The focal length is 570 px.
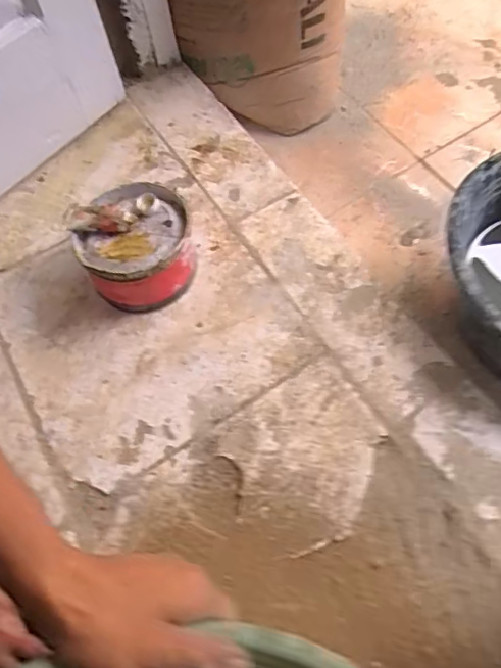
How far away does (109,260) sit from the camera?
594 mm

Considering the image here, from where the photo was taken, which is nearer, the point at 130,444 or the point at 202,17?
the point at 130,444

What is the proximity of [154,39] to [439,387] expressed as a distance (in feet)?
2.010

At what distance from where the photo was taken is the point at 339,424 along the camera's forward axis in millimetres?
607

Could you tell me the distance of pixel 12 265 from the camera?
700 mm

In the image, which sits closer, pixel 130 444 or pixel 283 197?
pixel 130 444

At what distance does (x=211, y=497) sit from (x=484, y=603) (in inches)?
10.00

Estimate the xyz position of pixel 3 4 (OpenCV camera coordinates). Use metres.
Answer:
(-0.276, -0.365, 0.573)

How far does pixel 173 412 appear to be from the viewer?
0.620m

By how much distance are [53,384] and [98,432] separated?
3.05 inches

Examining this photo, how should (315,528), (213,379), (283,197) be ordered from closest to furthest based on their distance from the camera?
(315,528) < (213,379) < (283,197)

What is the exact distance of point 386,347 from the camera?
637 mm

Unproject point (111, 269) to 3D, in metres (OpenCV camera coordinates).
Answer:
(-0.145, -0.070, 0.589)

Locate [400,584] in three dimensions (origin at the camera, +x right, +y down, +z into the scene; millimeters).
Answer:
(133, 217, 562)

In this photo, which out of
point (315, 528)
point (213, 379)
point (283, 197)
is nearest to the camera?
point (315, 528)

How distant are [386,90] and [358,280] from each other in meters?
0.438

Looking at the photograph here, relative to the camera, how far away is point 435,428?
60.2 centimetres

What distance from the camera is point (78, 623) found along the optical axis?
37.1 cm

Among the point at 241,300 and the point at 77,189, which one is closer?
the point at 241,300

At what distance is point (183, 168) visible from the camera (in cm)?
74.6

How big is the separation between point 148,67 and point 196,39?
0.085m

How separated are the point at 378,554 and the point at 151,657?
26.0 centimetres

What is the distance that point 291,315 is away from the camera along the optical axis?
65.7 cm
